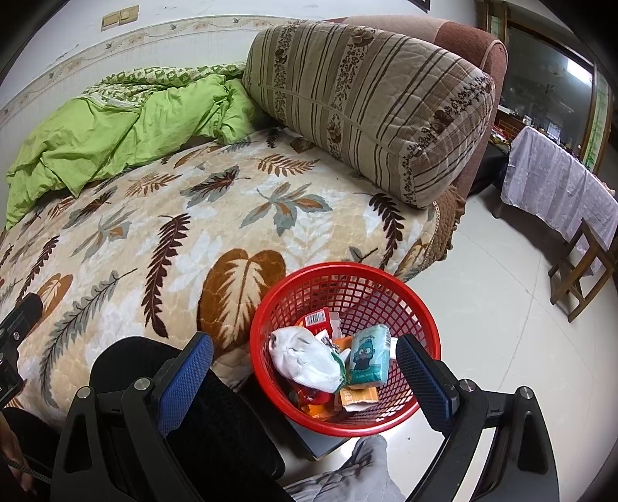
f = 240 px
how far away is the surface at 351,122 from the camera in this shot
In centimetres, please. ~43.2 cm
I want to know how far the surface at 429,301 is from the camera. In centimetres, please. ~80.2 cm
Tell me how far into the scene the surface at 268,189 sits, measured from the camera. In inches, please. ~17.5 in
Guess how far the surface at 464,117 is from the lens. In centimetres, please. ~25.6 cm
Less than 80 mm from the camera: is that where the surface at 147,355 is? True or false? False
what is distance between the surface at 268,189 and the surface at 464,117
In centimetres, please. ~38.5 cm
